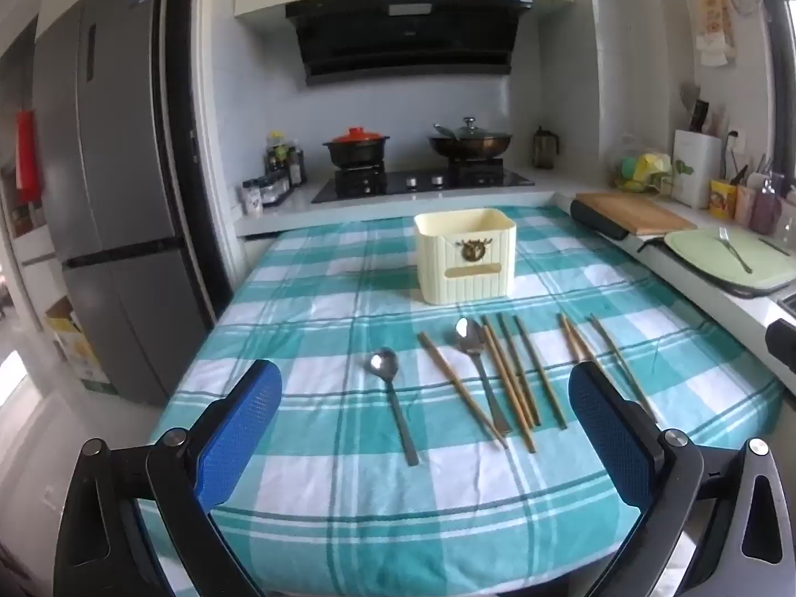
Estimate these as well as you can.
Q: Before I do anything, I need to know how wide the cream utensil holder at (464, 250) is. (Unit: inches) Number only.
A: 6.4
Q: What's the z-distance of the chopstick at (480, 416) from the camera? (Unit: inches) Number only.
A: 13.8
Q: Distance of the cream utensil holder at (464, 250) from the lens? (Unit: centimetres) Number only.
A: 54.0
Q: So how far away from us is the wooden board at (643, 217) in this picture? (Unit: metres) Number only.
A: 0.703
